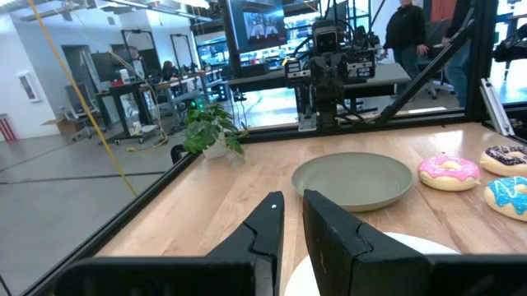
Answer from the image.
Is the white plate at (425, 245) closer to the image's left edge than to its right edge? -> no
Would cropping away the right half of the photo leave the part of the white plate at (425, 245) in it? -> no
